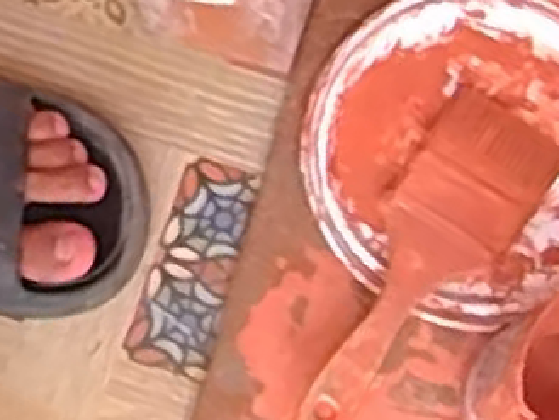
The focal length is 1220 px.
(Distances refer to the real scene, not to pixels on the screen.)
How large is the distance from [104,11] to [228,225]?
0.135 m

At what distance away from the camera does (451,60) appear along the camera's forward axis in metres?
0.637

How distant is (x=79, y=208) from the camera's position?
0.587 m

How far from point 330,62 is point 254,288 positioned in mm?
123

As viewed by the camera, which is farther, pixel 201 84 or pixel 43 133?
pixel 201 84

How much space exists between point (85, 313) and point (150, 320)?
0.108 ft

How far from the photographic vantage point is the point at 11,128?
1.835ft

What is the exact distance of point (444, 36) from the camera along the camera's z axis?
0.637 meters

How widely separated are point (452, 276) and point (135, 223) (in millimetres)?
156

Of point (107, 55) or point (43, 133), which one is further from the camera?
point (107, 55)

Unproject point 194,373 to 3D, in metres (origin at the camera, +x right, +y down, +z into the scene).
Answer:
(-0.043, 0.082, 0.609)

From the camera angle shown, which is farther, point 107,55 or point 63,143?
point 107,55

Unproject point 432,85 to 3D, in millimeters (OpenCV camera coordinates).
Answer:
(78, -64, 634)

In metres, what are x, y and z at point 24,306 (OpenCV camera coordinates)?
(-0.123, 0.047, 0.579)

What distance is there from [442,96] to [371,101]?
37mm

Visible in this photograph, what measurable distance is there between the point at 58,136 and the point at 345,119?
0.146 m

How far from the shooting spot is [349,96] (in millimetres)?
628

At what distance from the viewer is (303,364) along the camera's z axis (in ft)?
1.975

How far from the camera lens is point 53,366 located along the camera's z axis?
1.991 feet

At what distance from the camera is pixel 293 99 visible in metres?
0.632

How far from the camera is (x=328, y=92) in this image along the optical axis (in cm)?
62.5
